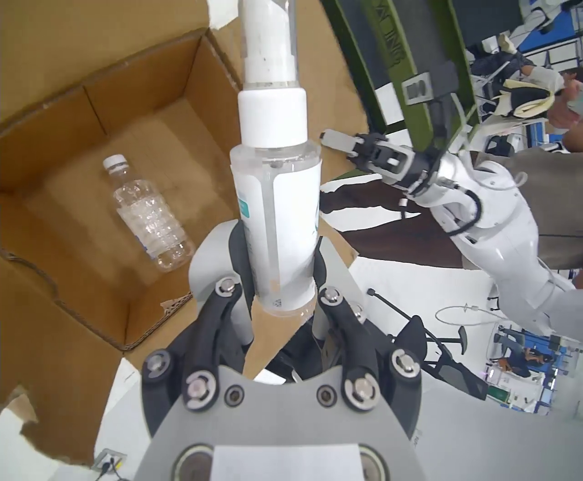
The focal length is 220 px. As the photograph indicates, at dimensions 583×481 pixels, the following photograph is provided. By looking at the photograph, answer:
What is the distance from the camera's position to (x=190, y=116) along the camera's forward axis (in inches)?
14.79

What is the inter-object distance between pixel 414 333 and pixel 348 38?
5.255 ft

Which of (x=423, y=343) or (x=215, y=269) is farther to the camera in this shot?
(x=423, y=343)

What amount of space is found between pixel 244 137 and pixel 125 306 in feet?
1.131

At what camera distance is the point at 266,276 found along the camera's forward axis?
0.117m

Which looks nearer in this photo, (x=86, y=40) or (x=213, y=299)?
(x=213, y=299)

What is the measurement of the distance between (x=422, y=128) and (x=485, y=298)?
4124 millimetres

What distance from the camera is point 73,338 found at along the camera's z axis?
17.3 centimetres

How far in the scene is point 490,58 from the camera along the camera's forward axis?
7.252 ft

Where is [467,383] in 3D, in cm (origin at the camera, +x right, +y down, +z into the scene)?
(117.4, 90.3, 129.1)

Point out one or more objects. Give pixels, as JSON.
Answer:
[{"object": "clear plastic water bottle", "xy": [145, 220]}, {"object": "clear spray bottle", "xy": [273, 200]}]

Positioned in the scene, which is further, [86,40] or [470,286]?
[470,286]

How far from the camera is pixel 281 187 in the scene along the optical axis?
0.088 m

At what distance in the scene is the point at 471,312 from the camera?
285.1 cm

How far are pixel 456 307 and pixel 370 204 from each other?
2.489 m

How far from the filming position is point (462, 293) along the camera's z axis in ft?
8.626

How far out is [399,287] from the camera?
1.944 metres

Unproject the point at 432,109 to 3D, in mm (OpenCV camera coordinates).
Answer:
(190, -171, 267)
